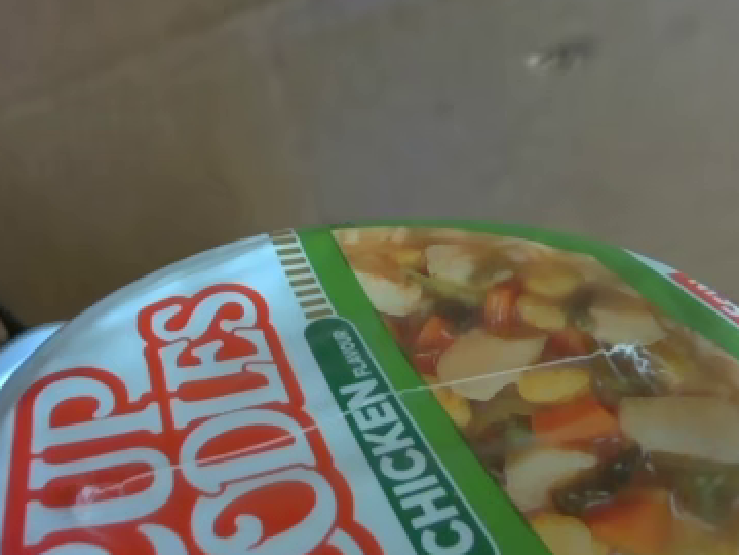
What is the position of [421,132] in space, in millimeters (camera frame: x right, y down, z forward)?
(17, -47, 216)

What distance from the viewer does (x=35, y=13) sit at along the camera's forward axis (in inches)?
8.83

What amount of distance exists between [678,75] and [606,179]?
0.037 metres

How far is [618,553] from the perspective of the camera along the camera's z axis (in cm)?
7.2

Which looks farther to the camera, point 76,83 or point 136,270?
point 136,270

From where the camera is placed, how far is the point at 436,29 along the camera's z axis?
0.662 ft

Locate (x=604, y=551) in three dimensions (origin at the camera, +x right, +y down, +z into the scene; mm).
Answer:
(26, 30, 72)

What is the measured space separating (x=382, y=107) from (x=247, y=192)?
5.7 centimetres

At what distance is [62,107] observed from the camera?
23.6cm

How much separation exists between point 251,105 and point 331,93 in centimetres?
2.8

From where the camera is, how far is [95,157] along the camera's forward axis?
24.2 centimetres

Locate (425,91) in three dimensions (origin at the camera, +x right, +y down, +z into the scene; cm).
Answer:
(1.8, -5.9, 21.0)

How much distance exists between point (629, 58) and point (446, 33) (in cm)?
5.6

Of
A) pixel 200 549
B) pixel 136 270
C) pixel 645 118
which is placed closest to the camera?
pixel 200 549

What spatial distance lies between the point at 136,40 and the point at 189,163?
4.2 centimetres

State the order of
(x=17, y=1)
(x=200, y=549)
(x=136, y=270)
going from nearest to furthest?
1. (x=200, y=549)
2. (x=17, y=1)
3. (x=136, y=270)

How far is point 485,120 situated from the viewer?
21.0 centimetres

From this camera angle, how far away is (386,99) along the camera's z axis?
21.4 centimetres

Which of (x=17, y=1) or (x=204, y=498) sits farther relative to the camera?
(x=17, y=1)

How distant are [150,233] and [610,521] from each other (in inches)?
8.28

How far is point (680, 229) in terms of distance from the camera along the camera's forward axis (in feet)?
0.698

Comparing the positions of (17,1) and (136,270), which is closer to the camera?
(17,1)

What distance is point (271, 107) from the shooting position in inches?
8.74
